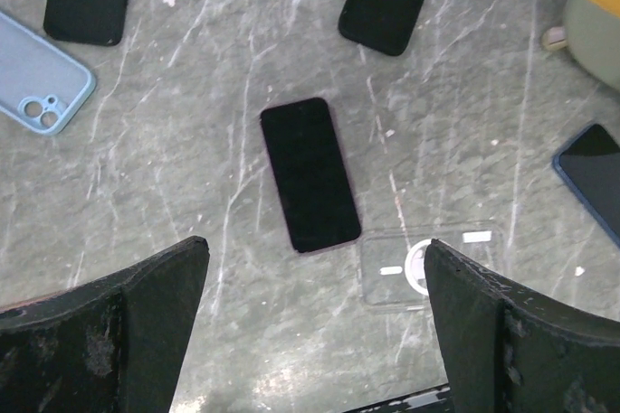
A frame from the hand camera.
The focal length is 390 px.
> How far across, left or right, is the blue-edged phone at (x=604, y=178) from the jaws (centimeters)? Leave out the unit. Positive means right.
29.5
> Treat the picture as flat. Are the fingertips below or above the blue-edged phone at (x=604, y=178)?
below
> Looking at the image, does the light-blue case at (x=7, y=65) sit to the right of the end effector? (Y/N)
N
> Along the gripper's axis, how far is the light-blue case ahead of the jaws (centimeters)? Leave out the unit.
24.9
